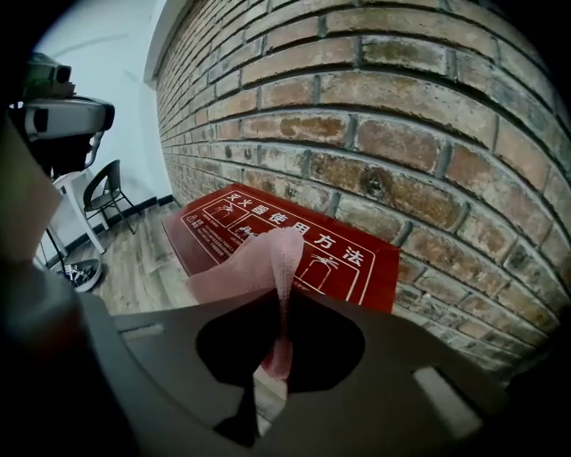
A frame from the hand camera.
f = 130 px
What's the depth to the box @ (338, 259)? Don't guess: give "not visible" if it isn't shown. about 14.3 cm
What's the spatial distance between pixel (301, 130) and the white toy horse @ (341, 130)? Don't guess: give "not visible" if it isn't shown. not visible
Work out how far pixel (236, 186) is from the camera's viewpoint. about 29.4 cm
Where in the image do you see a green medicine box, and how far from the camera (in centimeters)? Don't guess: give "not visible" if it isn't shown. not visible
